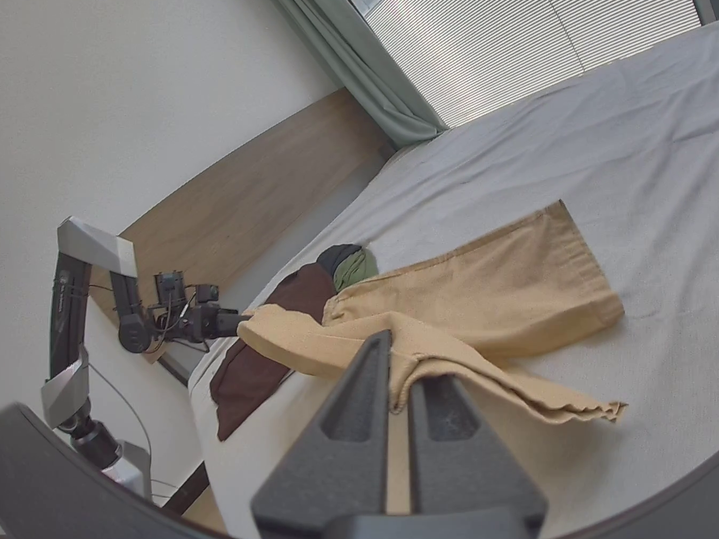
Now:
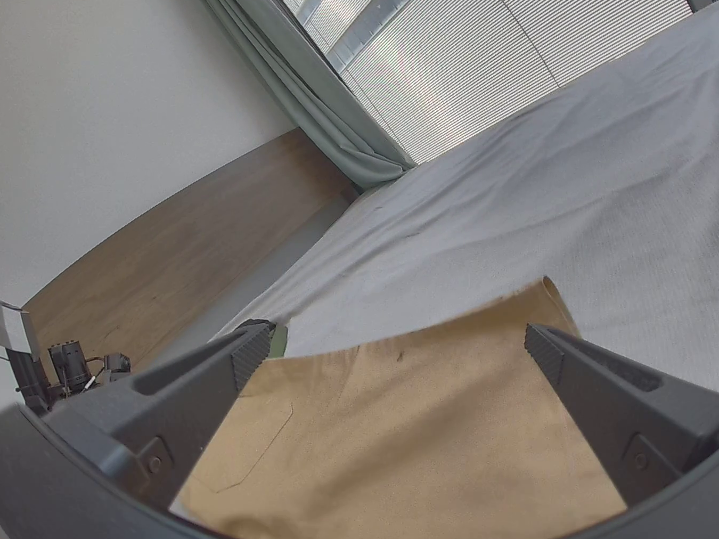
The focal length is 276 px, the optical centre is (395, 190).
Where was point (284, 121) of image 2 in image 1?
[330, 81]
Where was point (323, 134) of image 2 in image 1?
[368, 96]
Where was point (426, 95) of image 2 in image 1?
[462, 67]
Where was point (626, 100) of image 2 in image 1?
[623, 100]
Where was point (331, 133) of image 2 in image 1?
[375, 95]
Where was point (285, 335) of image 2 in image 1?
[371, 252]
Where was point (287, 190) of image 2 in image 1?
[336, 144]
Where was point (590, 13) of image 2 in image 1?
[611, 12]
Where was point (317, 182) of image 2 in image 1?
[359, 138]
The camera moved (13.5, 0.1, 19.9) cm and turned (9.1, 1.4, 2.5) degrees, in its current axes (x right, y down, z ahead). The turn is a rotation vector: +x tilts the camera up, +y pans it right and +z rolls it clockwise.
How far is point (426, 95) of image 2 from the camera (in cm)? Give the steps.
Match in image 1: (462, 67)
Lens distortion: too large to triangulate
Depth by eye ≈ 108.8 cm
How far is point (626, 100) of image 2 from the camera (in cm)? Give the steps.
Match in image 1: (623, 100)
Lens distortion: too large to triangulate
Depth by eye ≈ 37.2 cm
